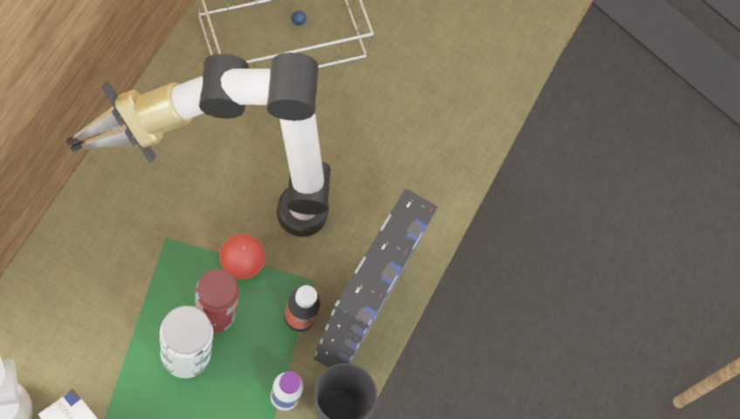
What's the length of the vector from point (466, 40) to the bottle at pixel (302, 308)? In feet, please. Leave out the unit.
Answer: 2.0
So how far is the cup at pixel (345, 393) from the ball at pixel (298, 17)? In feet, please. Leave out the unit.
Answer: 2.1
camera to the ball at pixel (298, 17) distance pls
In feet, please. Leave out the unit.
Answer: 6.9
distance from camera to the cup at pixel (345, 393)? In feet, please. Leave out the unit.
Answer: 6.3
Which is at a greater distance from the camera, the bottle at pixel (302, 308) or point (466, 40)?
Answer: point (466, 40)
hey which is further back, point (382, 401) or point (432, 162)
Answer: point (382, 401)
Could you tell me how far apart point (543, 31) and point (243, 30) really are? In feet, please. Leave out the unit.
Answer: 1.7
Which is nearer to us in this shot, point (543, 31) or point (299, 312)?
Answer: point (299, 312)
